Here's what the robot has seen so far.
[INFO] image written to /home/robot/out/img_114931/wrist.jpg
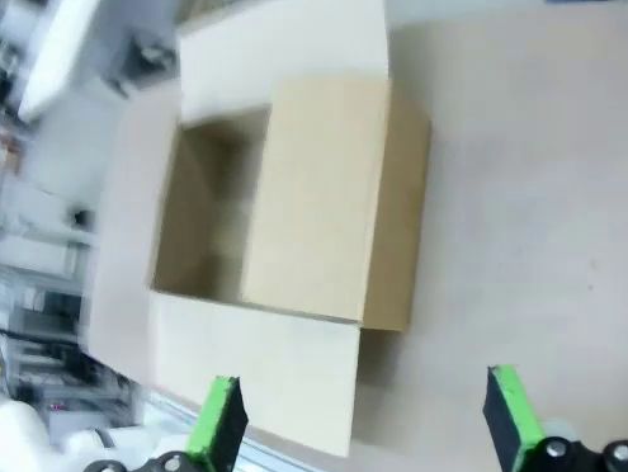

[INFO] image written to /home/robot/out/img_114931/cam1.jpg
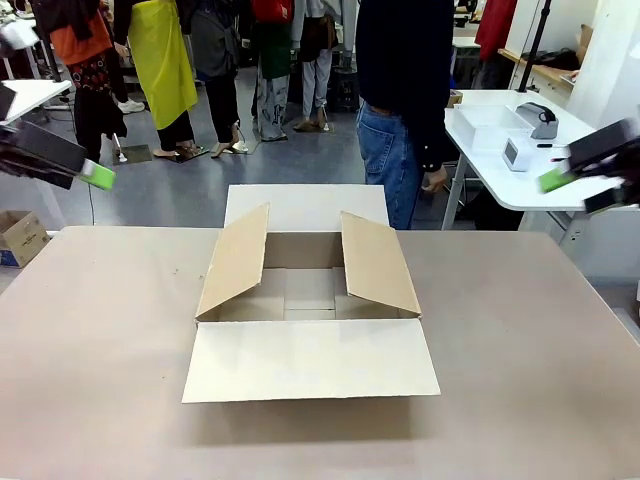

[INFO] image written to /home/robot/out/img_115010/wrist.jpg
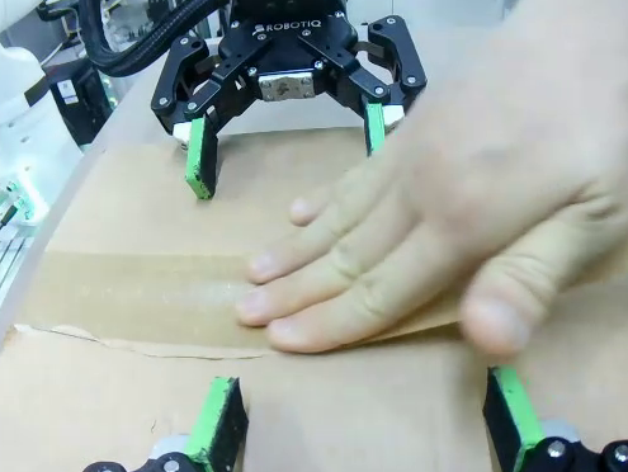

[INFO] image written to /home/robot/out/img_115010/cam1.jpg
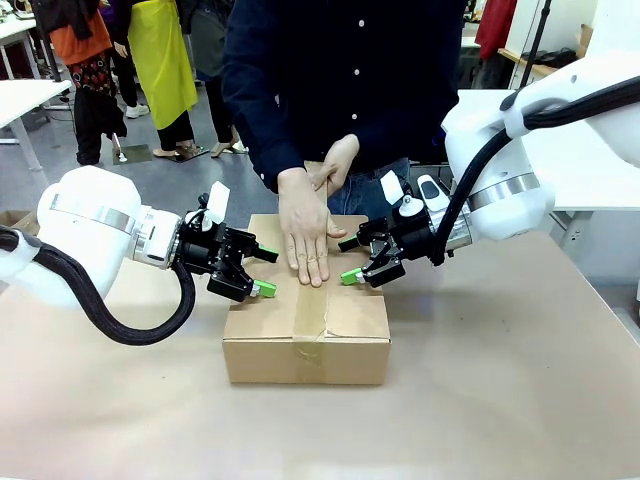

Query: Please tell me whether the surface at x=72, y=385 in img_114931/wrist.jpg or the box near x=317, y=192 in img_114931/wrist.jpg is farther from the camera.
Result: surface at x=72, y=385 in img_114931/wrist.jpg
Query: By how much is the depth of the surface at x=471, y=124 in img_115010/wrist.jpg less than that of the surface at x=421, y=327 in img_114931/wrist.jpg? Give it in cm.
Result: 35.1
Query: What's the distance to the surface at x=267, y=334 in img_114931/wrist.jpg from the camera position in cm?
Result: 48.1
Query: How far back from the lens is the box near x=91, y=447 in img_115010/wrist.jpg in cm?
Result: 13.7
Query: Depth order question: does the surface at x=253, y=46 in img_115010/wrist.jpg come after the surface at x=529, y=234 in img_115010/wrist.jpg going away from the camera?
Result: Yep.
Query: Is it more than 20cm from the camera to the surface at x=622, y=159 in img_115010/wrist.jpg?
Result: Nope.
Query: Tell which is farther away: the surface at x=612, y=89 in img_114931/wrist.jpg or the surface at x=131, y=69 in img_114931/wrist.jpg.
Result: surface at x=131, y=69 in img_114931/wrist.jpg
